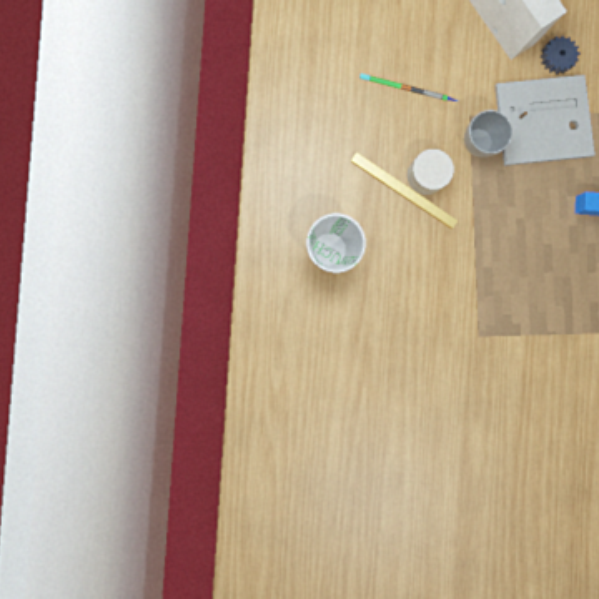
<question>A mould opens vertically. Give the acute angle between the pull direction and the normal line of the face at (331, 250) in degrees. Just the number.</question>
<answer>0</answer>
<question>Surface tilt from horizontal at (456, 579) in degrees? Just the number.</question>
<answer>0</answer>
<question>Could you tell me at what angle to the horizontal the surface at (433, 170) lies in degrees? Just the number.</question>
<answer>0</answer>
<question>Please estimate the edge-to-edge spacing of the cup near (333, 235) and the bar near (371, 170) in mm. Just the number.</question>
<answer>85</answer>
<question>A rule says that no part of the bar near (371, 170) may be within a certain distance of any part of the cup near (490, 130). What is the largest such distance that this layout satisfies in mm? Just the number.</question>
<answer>80</answer>
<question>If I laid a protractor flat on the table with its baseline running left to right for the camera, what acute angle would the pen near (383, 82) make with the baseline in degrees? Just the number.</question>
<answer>14</answer>
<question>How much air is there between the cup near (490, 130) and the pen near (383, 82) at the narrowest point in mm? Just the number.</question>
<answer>39</answer>
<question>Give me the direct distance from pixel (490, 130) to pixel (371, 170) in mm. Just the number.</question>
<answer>163</answer>
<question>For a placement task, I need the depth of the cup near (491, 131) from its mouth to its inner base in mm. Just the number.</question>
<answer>53</answer>
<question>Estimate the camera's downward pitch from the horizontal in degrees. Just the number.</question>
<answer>85</answer>
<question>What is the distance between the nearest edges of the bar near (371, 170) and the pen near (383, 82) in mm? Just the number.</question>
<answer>98</answer>
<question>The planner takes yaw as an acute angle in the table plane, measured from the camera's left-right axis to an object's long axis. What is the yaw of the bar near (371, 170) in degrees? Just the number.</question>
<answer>34</answer>
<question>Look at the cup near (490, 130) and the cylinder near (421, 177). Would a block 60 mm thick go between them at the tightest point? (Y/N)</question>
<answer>N</answer>
